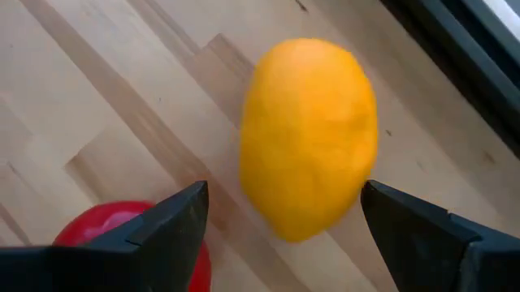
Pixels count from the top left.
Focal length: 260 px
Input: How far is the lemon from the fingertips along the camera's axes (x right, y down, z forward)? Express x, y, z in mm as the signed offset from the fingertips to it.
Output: (5, -23, -13)
